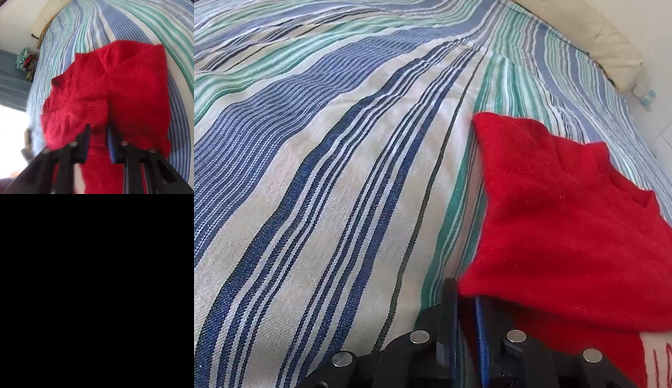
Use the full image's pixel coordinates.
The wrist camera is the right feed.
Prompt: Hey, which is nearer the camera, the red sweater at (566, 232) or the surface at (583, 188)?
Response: The red sweater at (566, 232).

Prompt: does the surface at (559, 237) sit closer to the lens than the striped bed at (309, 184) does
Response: No.

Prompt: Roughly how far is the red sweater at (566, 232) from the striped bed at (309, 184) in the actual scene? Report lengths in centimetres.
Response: 13.4 cm.

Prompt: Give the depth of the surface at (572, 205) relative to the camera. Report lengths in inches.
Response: 5.9 in.

